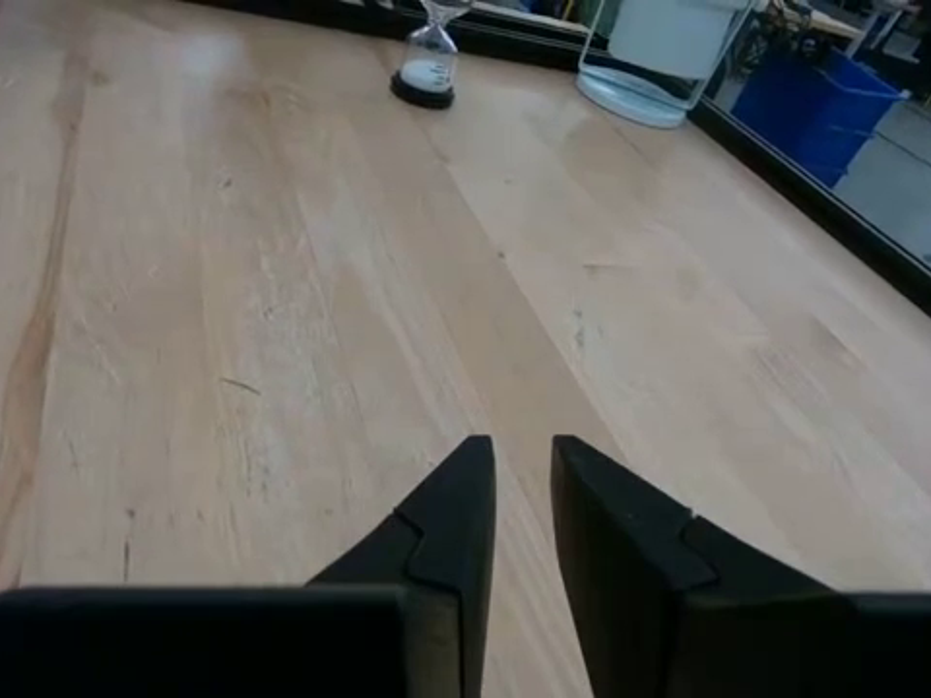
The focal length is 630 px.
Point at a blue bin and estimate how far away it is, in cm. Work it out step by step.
Location: (813, 107)
Opposite edges: (762, 63), (866, 141)
Size in pixels = √((866 - 762)² + (141 - 63)²) = 130 px
Actual size ≈ 59.0 cm
Depth = focal length × actual size / size in pixels = 630 × 59.0 / 130 = 285.9 cm
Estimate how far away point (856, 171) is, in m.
3.56
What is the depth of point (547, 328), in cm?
28.4
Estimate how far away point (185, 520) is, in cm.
17.2
